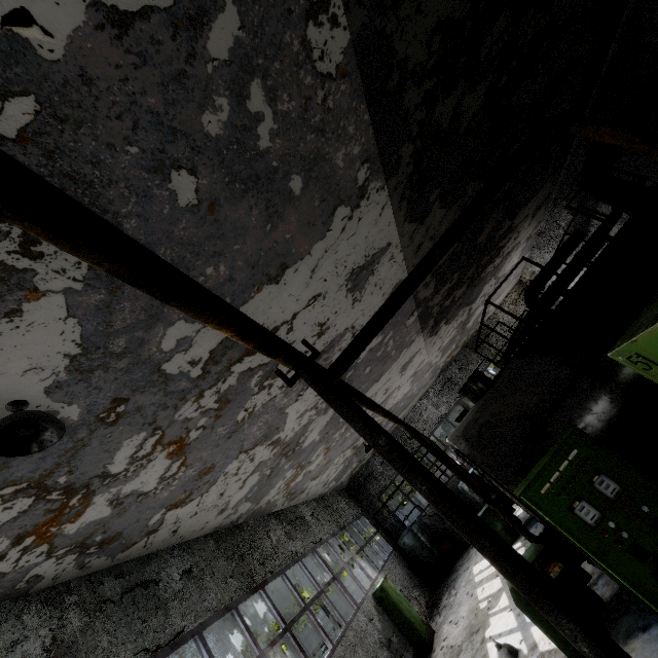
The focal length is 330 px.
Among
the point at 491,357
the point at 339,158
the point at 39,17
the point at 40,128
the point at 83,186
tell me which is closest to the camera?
the point at 39,17

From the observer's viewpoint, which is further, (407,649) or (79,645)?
(407,649)

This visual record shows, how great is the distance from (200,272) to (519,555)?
4.00 meters

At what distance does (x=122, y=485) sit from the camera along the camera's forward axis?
5449 millimetres

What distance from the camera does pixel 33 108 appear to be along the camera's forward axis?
7.68 ft

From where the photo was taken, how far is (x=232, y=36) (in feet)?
9.59

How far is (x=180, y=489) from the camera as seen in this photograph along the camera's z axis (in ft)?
22.4

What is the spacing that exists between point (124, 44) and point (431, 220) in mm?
6631

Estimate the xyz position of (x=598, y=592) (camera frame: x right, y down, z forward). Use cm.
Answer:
(525, 513, 640)

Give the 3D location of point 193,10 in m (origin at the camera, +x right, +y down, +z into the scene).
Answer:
(-1.09, -2.55, 2.64)

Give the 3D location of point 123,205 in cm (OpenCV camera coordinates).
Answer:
(-193, -116, 309)

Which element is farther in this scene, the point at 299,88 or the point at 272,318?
the point at 272,318

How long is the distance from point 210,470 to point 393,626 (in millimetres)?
10445

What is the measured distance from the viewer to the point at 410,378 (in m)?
16.2

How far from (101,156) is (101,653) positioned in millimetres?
7456

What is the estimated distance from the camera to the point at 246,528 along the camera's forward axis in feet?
35.1

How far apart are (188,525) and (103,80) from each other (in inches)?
352

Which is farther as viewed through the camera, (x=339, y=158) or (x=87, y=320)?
(x=339, y=158)

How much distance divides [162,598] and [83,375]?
595 centimetres

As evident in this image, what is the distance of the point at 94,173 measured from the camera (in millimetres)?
2793

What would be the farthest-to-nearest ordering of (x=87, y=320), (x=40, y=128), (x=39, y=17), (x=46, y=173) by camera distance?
1. (x=87, y=320)
2. (x=46, y=173)
3. (x=40, y=128)
4. (x=39, y=17)

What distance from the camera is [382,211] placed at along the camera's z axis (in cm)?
615

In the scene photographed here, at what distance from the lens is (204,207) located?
144 inches
